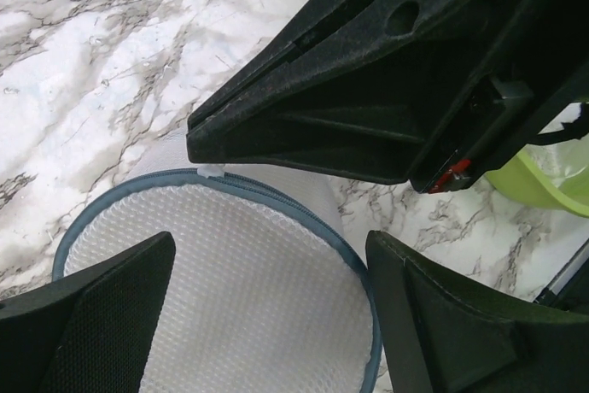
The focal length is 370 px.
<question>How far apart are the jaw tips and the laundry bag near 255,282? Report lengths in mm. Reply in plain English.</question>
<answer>The separation between the fingertips and the laundry bag near 255,282 measures 21mm.</answer>
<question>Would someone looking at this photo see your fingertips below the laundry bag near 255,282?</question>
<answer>No.</answer>
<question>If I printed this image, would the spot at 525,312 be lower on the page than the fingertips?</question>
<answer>Yes.</answer>
